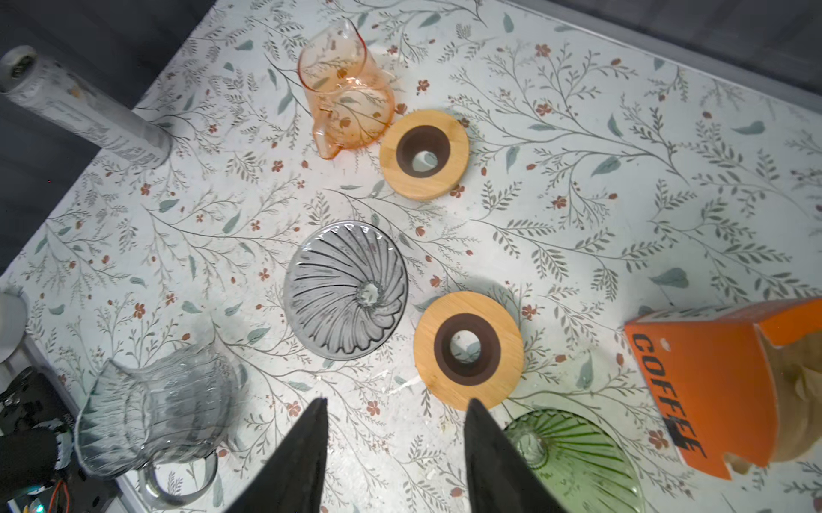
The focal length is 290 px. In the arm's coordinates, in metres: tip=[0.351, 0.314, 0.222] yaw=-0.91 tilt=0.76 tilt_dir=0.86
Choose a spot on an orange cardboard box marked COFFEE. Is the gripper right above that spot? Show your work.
Orange cardboard box marked COFFEE: pixel (729, 362)
Spot straight below the gripper: (429, 363)
Error right in the image ≈ 0.189 m
Error up in the image ≈ 0.009 m
Image right, in the arm's axes = (cos(yaw), sin(yaw)) = (cos(-0.91), sin(-0.91)) = (0.614, -0.790)
Image up, in the arm's axes = (-sin(yaw), cos(yaw)) = (0.790, 0.614)
Move = error right · image right + error up · image up = 0.189 · (0.614, -0.790) + 0.009 · (0.790, 0.614) = (0.123, -0.144) m
Target = tip + move = (0.351, 0.314) + (0.123, -0.144) = (0.474, 0.170) m
Distance to move = √(0.123² + (-0.144)²) = 0.189 m
Lined up (within 0.02 m)? 0.189 ≥ 0.02, so no
